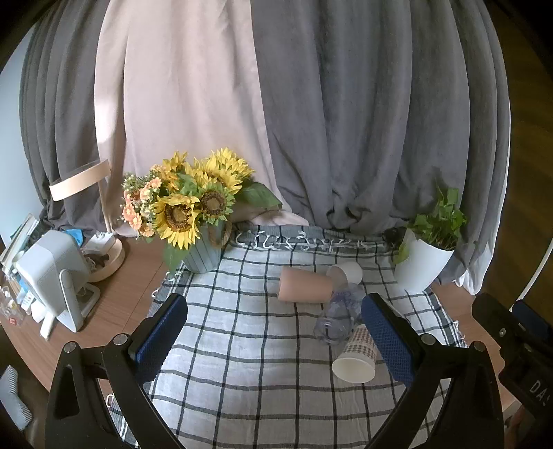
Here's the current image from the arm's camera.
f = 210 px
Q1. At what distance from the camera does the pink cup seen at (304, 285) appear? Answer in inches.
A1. 15.9

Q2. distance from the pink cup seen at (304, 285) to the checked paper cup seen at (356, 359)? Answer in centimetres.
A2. 18.1

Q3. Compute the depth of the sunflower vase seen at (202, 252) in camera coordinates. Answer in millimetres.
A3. 446

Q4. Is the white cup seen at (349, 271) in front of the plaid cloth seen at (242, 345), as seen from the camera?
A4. No

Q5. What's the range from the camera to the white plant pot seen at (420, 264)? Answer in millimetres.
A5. 402

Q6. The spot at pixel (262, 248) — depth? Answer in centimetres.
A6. 58.0

